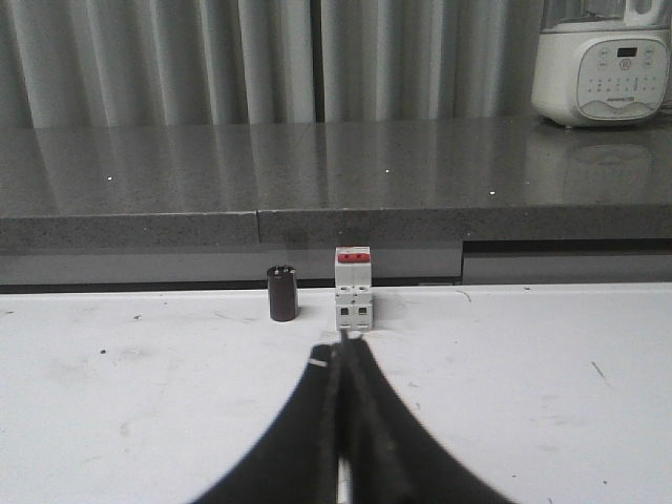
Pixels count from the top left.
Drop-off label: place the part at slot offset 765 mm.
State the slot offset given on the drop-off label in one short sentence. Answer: The slot offset is 765 mm.
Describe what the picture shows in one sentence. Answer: A small dark cylinder and a small white block-like object with a red top stand on a white surface, with a dark counter, grey curtains and a white appliance with a button panel behind them, and a blurry dark gripper in the foreground.
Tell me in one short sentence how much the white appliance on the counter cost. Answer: I can't tell its price from the photo.
Camera-to-breaker near [354, 286] range? (in millimetres) Digits only. Answer: 507
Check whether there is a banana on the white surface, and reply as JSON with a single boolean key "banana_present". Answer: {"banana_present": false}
